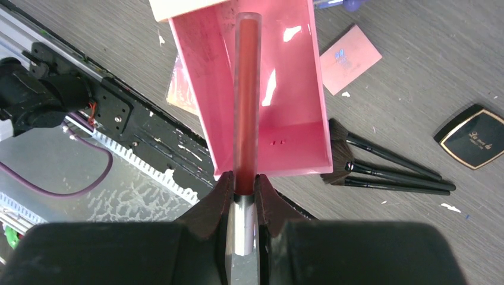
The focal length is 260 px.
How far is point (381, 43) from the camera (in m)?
0.32
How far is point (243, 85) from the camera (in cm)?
12.3
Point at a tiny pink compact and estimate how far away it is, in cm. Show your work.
Location: (349, 59)
Opposite edges: (332, 44), (358, 76)
Span in the image = √((358 − 332)² + (76 − 44)²) = 41 px
Actual span ≈ 5.3 cm
Distance = focal length × actual span / span in the image = 260 × 5.3 / 41 = 33.6 cm
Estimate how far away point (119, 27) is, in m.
0.39
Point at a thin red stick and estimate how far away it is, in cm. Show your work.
Location: (246, 89)
Opposite edges: (233, 133), (258, 134)
Span in the image = √((258 − 233)² + (134 − 133)²) = 25 px
Actual span ≈ 1.2 cm
Distance = focal length × actual span / span in the image = 260 × 1.2 / 25 = 12.5 cm
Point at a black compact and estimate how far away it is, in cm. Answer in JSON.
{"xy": [473, 136], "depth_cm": 31.5}
